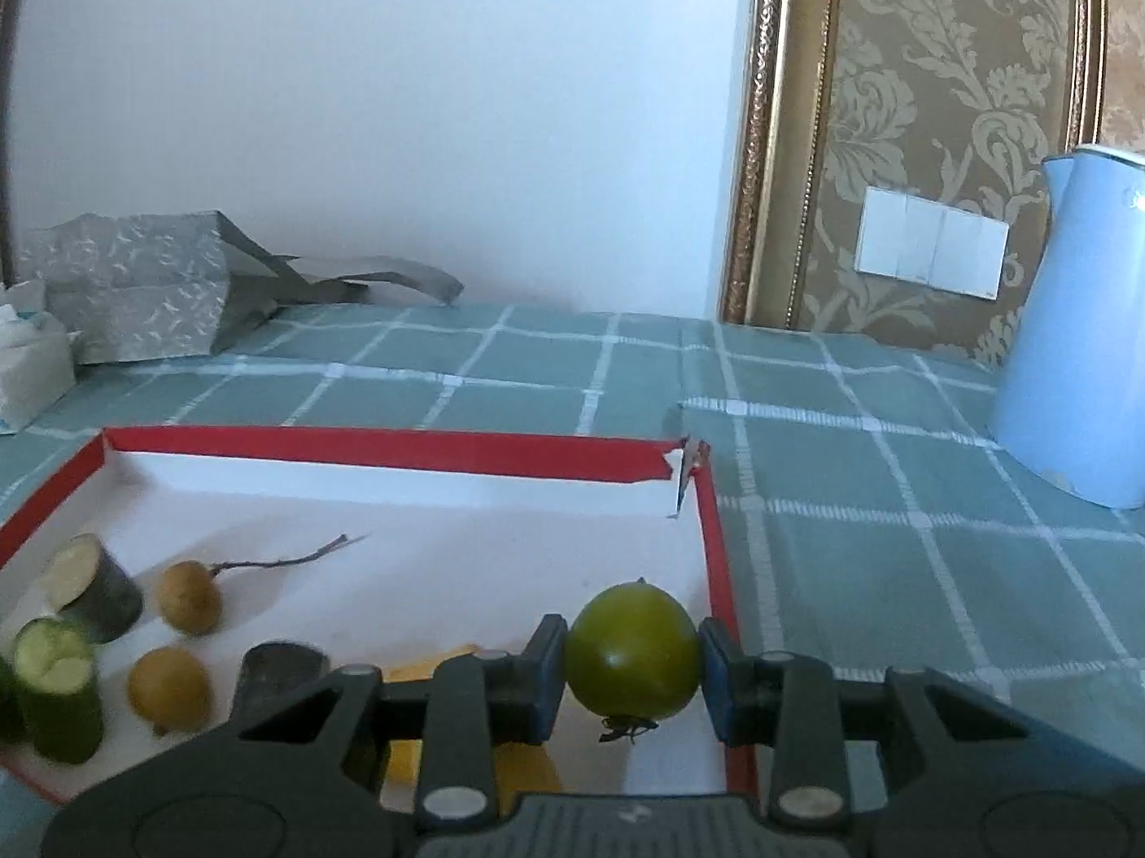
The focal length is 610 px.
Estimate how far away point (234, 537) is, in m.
0.225
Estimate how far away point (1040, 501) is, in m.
0.315
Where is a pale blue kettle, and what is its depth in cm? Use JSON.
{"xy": [1096, 407], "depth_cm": 30.6}
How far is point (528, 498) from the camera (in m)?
0.258
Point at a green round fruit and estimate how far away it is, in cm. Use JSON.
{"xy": [631, 646], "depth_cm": 12.1}
